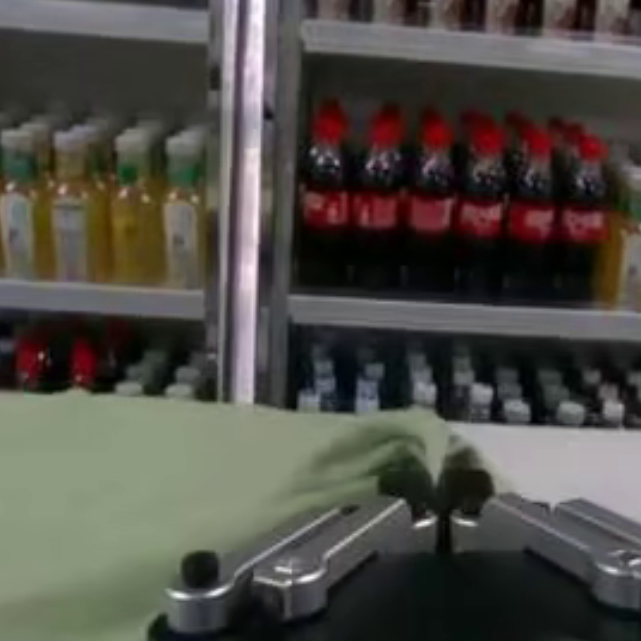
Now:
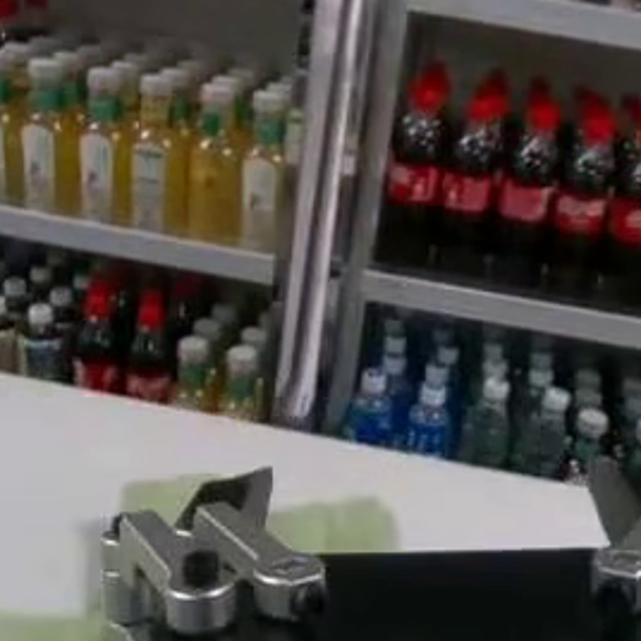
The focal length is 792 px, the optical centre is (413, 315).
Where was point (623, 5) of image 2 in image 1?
[496, 31]
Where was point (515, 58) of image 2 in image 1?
[404, 90]
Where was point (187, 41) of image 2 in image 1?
[92, 102]
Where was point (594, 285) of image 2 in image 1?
[502, 283]
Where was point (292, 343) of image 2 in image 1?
[231, 368]
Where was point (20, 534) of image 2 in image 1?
[43, 512]
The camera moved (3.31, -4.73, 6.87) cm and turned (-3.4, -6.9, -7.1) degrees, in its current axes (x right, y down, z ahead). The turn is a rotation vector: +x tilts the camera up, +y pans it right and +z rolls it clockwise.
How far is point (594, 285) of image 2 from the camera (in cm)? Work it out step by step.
Match in image 1: (502, 283)
Lens distortion: small
Without the rotation = (502, 283) rotated by (3.4, 6.9, 7.1) degrees = (607, 252)
Shift in y = 252 - 285 = -33 px
Pixels from centre = 252 - 315 = -63 px
Depth = (focal length · move down - pixels from centre · move ahead) / shift = (792 · (-4.73) - (-63) · 6.87) / (-33) = (-3746.16 - (-432.81)) / (-33) = -3313.35 / (-33) = 100.4 cm
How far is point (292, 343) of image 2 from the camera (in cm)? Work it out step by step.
Match in image 1: (231, 368)
Lens distortion: small
Without the rotation = (231, 368) rotated by (3.4, 6.9, 7.1) degrees = (327, 304)
Shift in y = 304 - 343 = -39 px
Pixels from centre = 304 - 315 = -11 px
Depth = (focal length · move down - pixels from centre · move ahead) / shift = (792 · (-4.73) - (-11) · 6.87) / (-39) = (-3746.16 - (-75.57)) / (-39) = -3670.59 / (-39) = 94.1 cm
